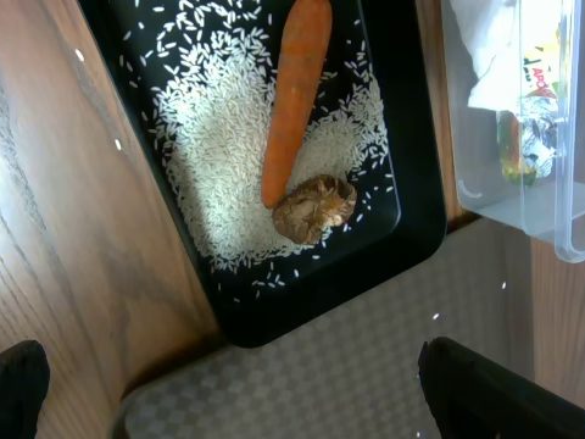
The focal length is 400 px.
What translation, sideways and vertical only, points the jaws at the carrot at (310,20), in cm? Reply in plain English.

Go 4.4 centimeters right and 7.6 centimeters up.

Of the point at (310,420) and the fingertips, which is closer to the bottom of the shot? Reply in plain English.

The point at (310,420) is nearer the bottom of the shot than the fingertips.

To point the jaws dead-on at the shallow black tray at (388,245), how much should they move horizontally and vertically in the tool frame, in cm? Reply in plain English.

It's 12.6 centimeters right and 9.0 centimeters down in the gripper's frame.

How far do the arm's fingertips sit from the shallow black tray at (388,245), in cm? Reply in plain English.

Around 26.5 centimeters to the shallow black tray.

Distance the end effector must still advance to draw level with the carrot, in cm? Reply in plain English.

About 19.2 centimeters, forward only.

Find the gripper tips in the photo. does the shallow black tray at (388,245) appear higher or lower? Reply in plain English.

The shallow black tray at (388,245) is higher in the photo.

